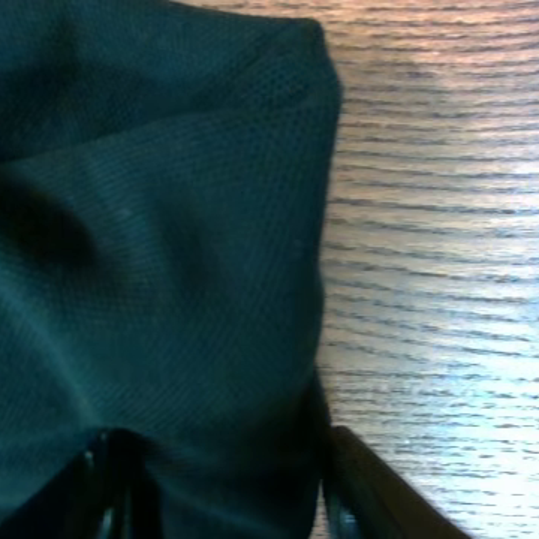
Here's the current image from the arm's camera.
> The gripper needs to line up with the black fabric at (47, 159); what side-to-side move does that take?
Left by 3.3 cm.
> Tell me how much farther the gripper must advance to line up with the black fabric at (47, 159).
1.4 cm.
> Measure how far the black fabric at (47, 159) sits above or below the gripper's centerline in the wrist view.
Up by 5.3 cm.
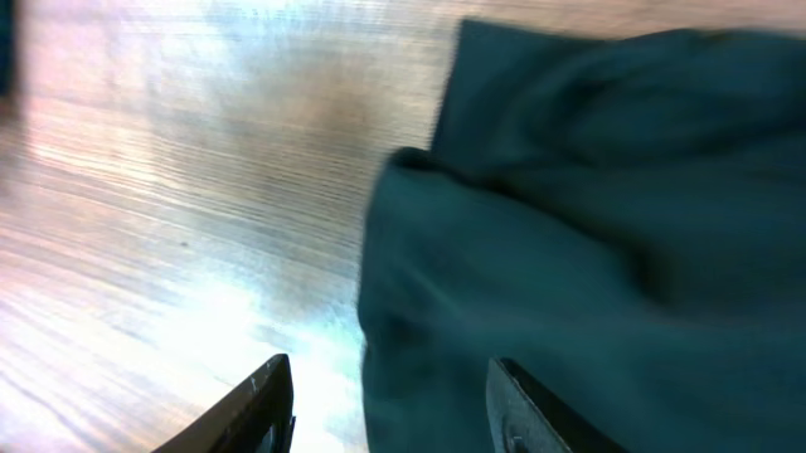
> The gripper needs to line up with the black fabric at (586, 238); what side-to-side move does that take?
Right by 7.9 cm.
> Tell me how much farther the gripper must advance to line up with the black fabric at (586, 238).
8.5 cm.
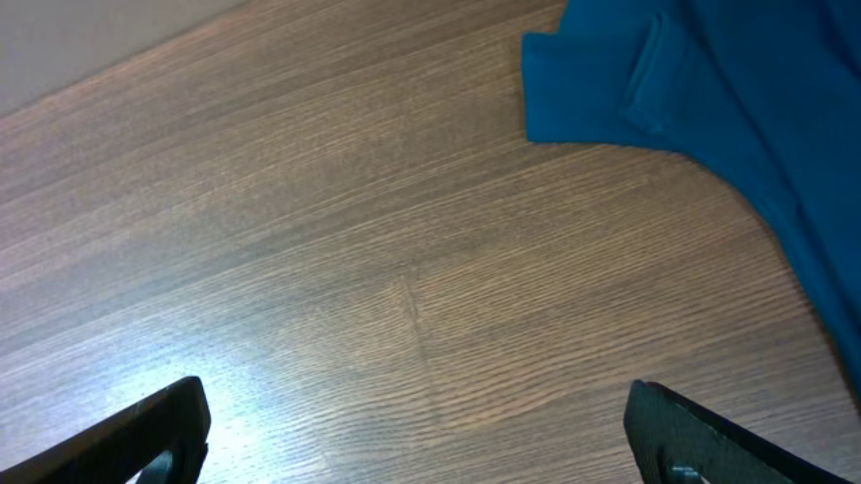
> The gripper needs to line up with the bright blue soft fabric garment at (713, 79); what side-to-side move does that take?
Right by 17.8 cm.
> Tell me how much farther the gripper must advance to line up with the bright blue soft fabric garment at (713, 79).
21.7 cm.
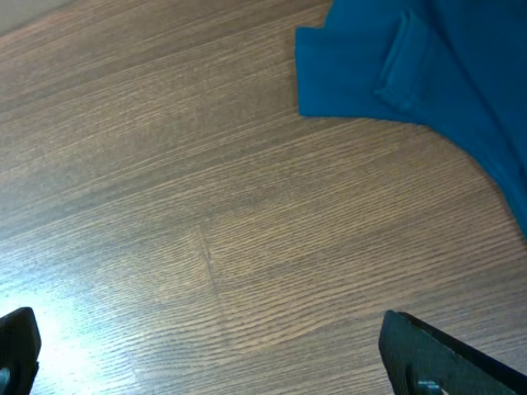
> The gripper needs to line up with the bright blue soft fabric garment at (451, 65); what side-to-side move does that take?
Right by 17.8 cm.
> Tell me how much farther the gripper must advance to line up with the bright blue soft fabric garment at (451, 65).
21.7 cm.
